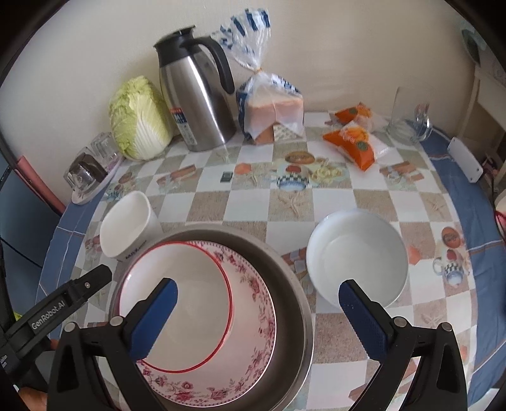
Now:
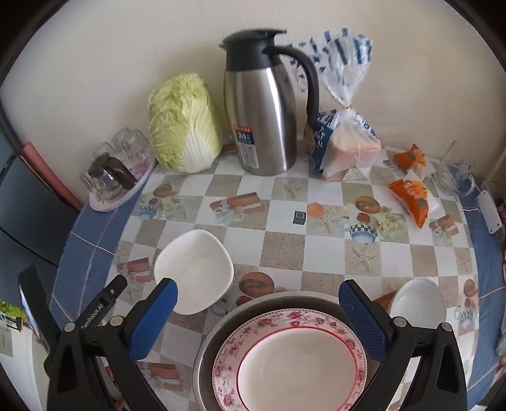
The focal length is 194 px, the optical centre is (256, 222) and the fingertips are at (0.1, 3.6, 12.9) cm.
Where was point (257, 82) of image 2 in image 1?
[181, 70]
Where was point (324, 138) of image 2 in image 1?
[242, 102]
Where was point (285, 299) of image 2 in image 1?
[184, 233]
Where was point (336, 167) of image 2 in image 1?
[258, 126]
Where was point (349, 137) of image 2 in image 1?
[264, 95]
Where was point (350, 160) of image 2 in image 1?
[268, 115]
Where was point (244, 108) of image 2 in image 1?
[176, 94]
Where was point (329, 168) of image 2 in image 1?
[251, 129]
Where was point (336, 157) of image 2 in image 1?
[253, 115]
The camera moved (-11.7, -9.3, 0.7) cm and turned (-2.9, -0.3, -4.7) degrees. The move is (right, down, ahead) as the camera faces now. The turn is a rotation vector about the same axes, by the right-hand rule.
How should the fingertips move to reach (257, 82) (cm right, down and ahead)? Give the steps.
Match in image 1: (181, 70)
Lens distortion: too large to triangulate
Depth ≈ 23.4 cm
Right of the camera ≈ 0.1 cm
Down from the camera ≈ -21.0 cm
From the fingertips = (right, down, depth) - fingertips = (0.1, -21.0, 23.4) - (0.1, 3.6, 12.9) = (0.0, -24.6, 10.5) cm
Is that point where the fingertips would close? no
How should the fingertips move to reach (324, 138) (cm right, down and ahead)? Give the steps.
Match in image 1: (242, 102)
Lens distortion: too large to triangulate
Depth ≈ 28.2 cm
Right of the camera ≈ 11.1 cm
Down from the camera ≈ -13.8 cm
From the fingertips = (right, down, depth) - fingertips = (11.1, -13.8, 28.2) - (0.1, 3.6, 12.9) = (11.0, -17.4, 15.3) cm
Is that point where the fingertips would close? no
